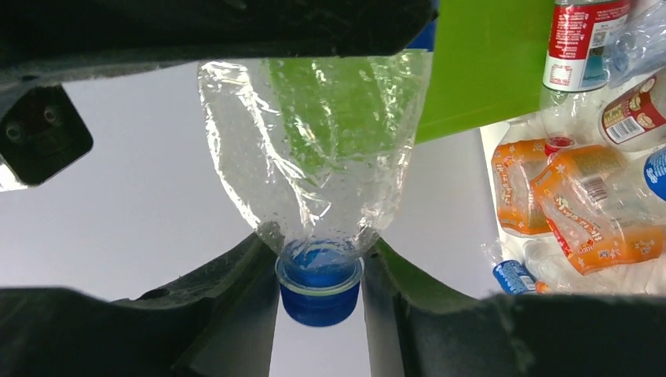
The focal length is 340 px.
Input: Is my hand nearer to the blue-labelled bottle located at column 312, row 118 or to the red label located at column 632, row 117?
Output: The blue-labelled bottle.
